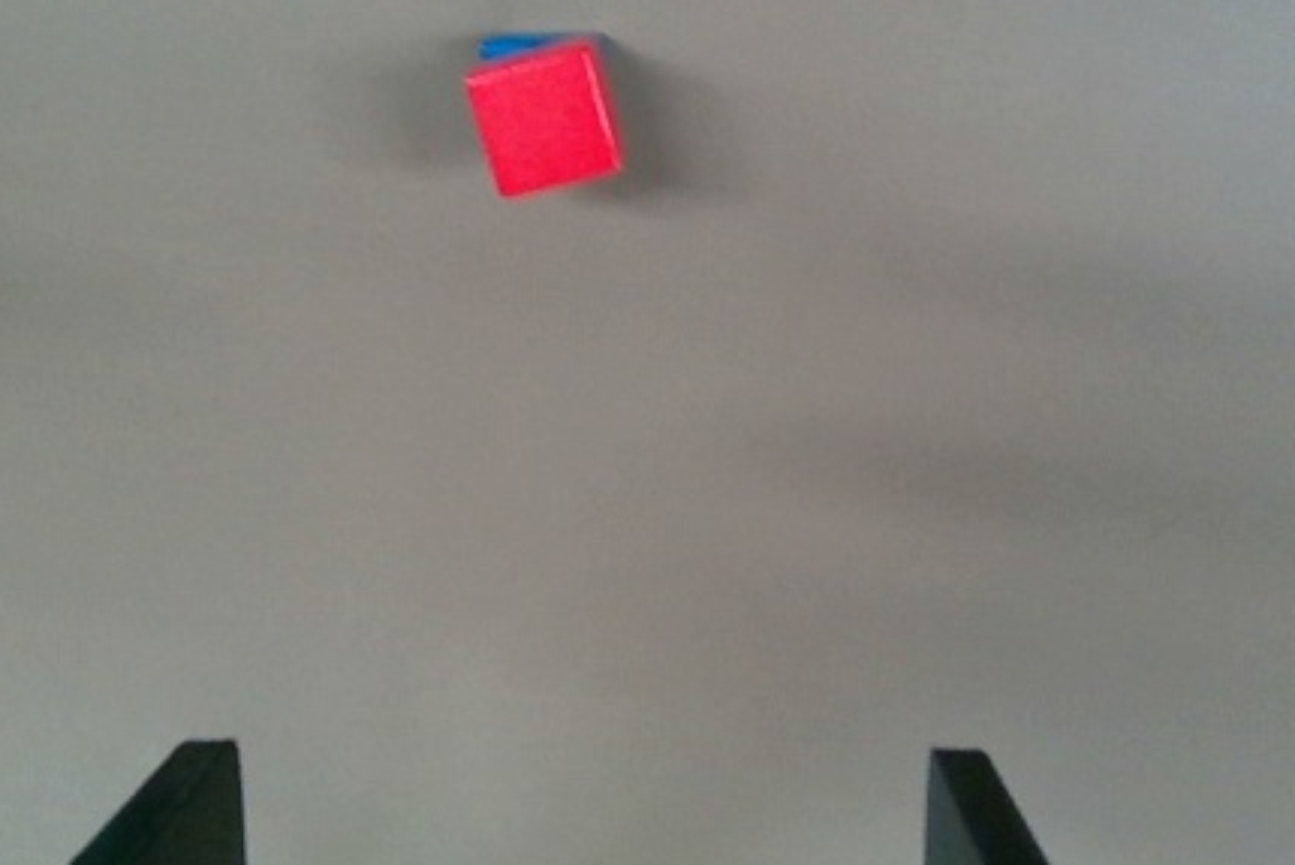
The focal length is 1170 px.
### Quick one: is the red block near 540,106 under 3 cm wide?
no

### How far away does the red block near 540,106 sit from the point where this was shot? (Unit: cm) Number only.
44.3

